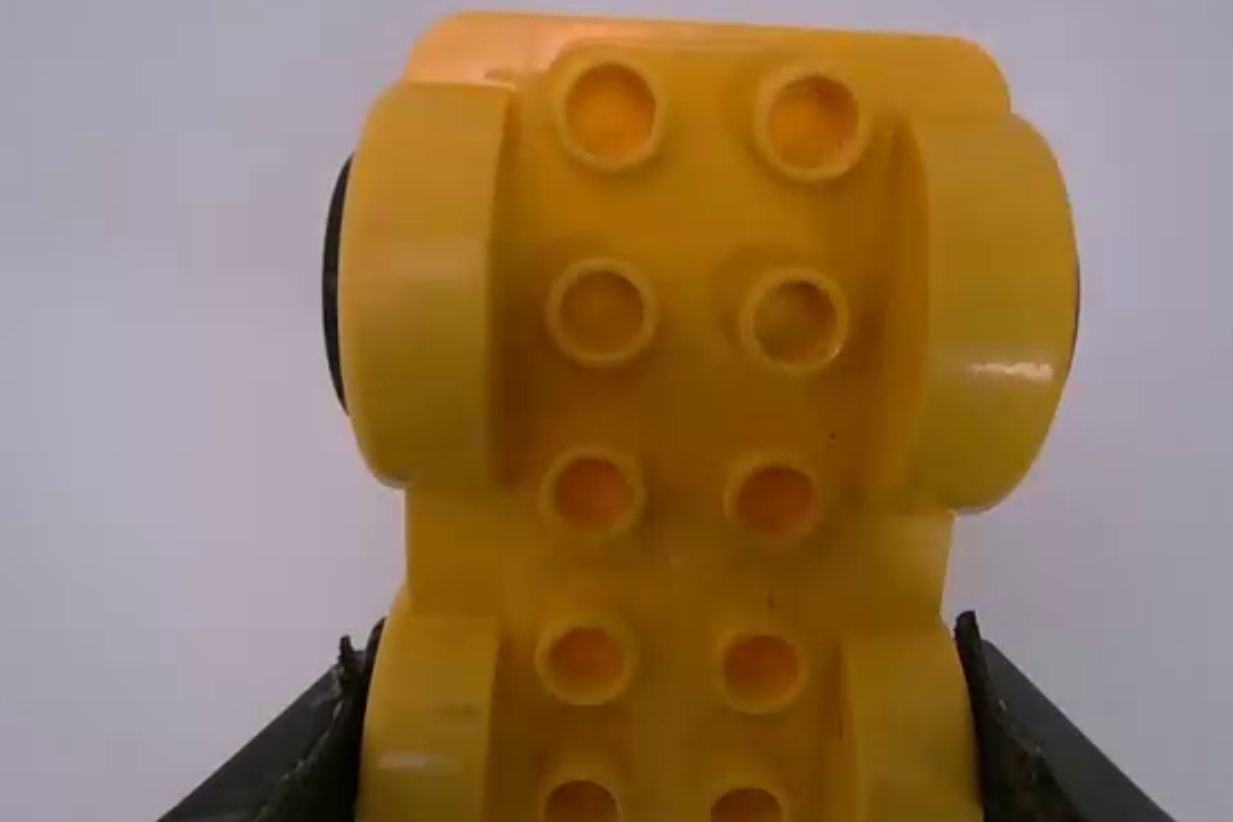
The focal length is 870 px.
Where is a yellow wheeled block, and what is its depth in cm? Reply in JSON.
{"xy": [709, 301], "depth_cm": 7.4}
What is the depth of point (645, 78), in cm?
7.1
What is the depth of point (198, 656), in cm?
24.1
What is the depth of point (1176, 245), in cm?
17.7
